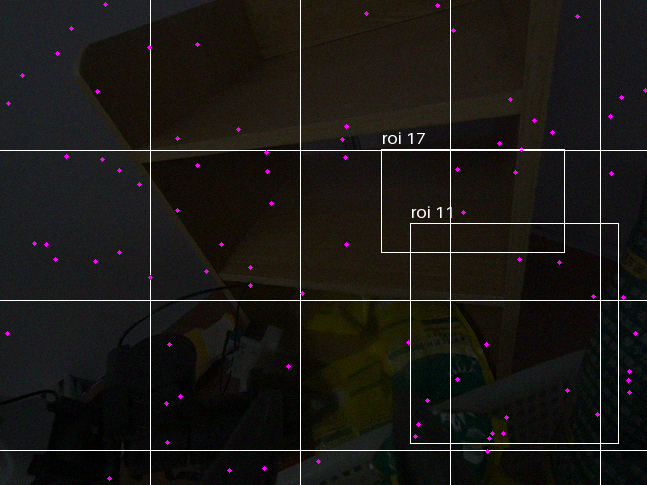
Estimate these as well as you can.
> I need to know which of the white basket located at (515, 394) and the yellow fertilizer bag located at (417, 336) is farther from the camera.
the yellow fertilizer bag
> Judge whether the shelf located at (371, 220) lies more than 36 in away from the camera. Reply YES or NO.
NO
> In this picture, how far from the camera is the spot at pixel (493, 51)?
8.1 in
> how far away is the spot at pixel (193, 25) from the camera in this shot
12.7 in
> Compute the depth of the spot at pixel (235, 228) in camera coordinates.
15.6 in
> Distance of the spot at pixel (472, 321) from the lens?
16.2 in
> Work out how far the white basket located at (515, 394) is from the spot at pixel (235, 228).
12.9 in
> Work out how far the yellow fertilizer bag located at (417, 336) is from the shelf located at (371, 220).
5.7 in
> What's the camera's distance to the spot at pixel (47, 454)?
8.9 in
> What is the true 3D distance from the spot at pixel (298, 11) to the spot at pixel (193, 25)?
5.2 in
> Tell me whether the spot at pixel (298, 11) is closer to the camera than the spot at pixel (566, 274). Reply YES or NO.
YES
